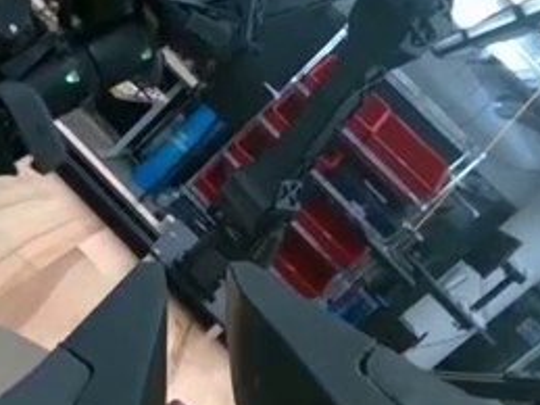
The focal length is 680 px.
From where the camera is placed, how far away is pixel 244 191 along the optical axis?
738mm

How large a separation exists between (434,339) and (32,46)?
3.957 meters

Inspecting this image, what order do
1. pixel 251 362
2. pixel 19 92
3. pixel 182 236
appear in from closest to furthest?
pixel 251 362 < pixel 19 92 < pixel 182 236

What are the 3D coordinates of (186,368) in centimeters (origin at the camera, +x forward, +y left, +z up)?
(63.7, 8.0, -15.6)

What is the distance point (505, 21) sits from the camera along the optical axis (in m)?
4.206

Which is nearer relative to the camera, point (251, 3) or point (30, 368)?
point (30, 368)

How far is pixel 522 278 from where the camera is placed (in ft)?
14.235

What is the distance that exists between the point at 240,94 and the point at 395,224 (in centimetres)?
131.4

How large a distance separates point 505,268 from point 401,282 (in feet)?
1.935

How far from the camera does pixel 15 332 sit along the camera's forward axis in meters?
0.432

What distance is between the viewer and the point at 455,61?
15.391 ft

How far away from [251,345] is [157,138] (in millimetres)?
4657

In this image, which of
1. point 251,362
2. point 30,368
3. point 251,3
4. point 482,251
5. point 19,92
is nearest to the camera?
point 251,362

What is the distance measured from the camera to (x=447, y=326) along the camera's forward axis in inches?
163.43

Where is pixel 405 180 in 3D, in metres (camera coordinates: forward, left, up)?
(4.534, -0.828, 0.143)

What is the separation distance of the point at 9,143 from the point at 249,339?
358 millimetres

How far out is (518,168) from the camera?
460.6cm

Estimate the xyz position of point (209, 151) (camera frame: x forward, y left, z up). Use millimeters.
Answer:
(4614, 426, 349)

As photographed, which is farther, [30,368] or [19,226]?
[19,226]

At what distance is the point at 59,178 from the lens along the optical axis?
29.20 inches

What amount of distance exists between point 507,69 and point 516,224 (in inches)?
39.11

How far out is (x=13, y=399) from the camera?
6.1cm

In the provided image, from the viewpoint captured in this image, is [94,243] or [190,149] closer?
[94,243]
